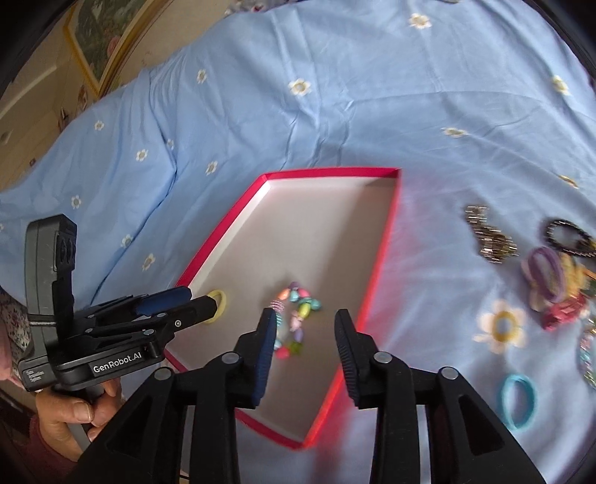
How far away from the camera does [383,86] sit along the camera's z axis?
0.345 metres

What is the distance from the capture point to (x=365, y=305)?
0.505 ft

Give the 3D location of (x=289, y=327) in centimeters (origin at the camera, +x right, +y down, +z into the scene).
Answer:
(-1.2, 6.3, 19.3)

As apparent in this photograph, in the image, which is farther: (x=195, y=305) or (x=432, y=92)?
(x=432, y=92)

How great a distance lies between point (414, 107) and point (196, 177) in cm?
58.8

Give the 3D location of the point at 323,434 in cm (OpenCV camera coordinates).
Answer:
(1.4, 12.1, 12.1)

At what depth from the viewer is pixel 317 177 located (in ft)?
0.996

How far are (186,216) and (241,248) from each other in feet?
0.886

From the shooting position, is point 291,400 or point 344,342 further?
point 291,400

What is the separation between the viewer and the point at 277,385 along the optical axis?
0.163 metres

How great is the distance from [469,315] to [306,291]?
14.2cm

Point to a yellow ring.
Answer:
(222,299)

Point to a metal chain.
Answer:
(490, 236)

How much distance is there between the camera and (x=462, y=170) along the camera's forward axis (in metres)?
0.218

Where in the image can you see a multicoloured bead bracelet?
[298, 313]

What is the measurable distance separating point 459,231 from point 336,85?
39.6cm

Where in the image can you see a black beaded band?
(568, 238)

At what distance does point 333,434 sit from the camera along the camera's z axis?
119mm

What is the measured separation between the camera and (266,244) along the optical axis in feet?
0.904

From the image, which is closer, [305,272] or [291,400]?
[291,400]

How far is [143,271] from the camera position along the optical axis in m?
0.412

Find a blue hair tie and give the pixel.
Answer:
(518, 400)
